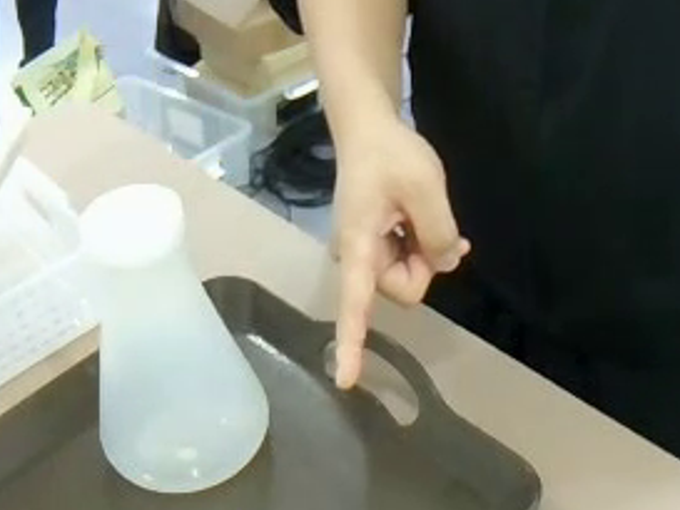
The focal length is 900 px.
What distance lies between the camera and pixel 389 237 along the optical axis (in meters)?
0.524

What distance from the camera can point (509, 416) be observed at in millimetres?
556

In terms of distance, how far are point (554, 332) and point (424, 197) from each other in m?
0.220

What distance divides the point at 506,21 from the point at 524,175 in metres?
0.107

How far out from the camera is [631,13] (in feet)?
1.553

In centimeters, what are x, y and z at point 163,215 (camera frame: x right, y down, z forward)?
(-8.9, -2.1, 44.8)

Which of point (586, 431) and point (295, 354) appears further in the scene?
point (295, 354)

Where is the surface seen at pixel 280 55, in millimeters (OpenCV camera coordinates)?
(-164, -521, 2336)

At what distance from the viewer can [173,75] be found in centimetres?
266.7

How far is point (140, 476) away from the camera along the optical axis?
0.512 meters

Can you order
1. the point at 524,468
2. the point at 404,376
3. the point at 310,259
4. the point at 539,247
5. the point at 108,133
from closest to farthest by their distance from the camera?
1. the point at 524,468
2. the point at 404,376
3. the point at 539,247
4. the point at 310,259
5. the point at 108,133

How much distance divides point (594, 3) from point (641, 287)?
202 mm

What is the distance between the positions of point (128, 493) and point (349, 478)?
0.446 ft

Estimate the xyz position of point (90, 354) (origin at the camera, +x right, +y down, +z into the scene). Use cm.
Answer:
(-16.4, 6.2, 57.6)

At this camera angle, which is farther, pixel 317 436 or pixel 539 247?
pixel 539 247

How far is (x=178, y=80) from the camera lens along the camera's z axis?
2.721m

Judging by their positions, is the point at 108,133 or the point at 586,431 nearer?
the point at 586,431

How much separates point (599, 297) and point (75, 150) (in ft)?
1.645

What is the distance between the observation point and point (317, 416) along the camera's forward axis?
566 millimetres

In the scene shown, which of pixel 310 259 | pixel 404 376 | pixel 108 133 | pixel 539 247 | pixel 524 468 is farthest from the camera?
pixel 108 133

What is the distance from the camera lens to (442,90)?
62.3 cm

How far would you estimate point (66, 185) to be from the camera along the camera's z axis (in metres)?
0.787

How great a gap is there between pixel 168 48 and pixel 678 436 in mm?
2158
